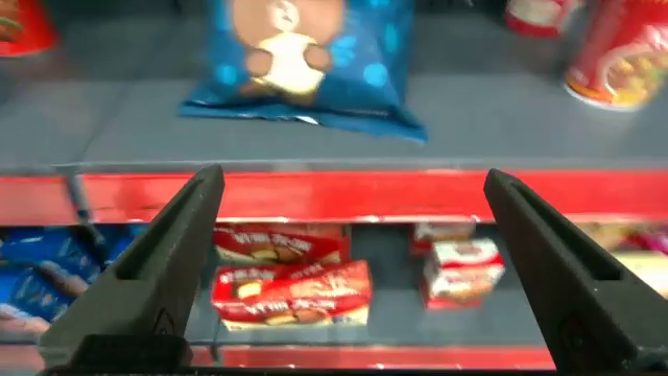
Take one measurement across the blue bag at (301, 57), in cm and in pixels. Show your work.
Actual size ≈ 15.5 cm
Opposite edges: (211, 48), (407, 69)
Size in pixels = √((407 - 211)² + (69 - 48)²) = 197 px
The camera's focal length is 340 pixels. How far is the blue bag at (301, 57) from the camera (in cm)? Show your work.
Distance from the camera = focal length · actual size / size in pixels = 340 · 15.5 / 197 = 26.8 cm
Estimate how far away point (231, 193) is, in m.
0.26
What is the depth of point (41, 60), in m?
0.38
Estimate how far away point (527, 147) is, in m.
0.26
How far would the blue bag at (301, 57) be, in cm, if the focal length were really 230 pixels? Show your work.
Distance from the camera = focal length · actual size / size in pixels = 230 · 15.5 / 197 = 18.1 cm
